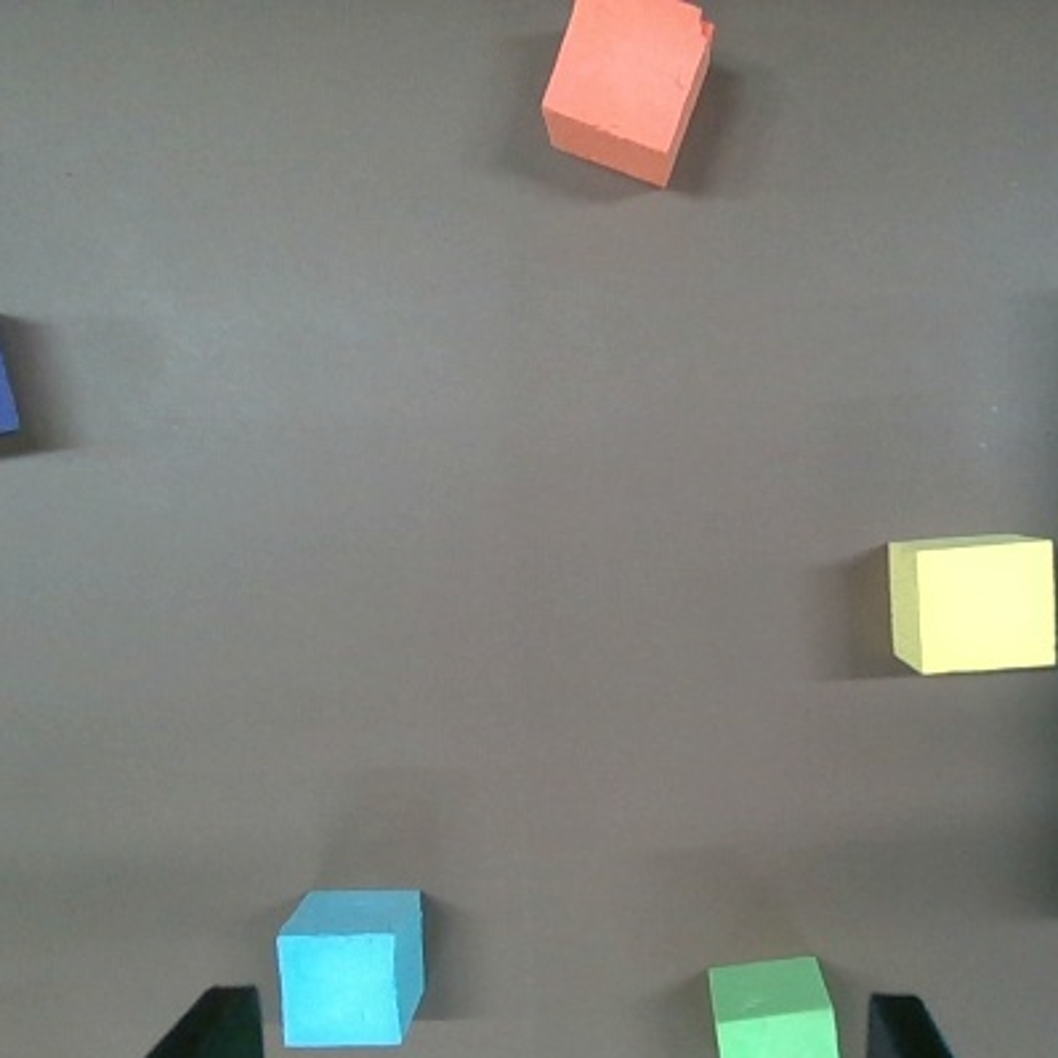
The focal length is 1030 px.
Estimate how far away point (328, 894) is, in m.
0.566
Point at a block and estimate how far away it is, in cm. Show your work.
Pixel: (626, 81)
Edge pixels: (559, 57), (695, 102)
Apparent size = sqrt((695 - 559)**2 + (102 - 57)**2) = 143 px
Actual size ~ 6.3 cm
Depth = focal length * actual size / apparent size = 1030 * 6.3 / 143 = 45.4 cm
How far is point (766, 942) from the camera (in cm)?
57.2
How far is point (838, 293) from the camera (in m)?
0.518
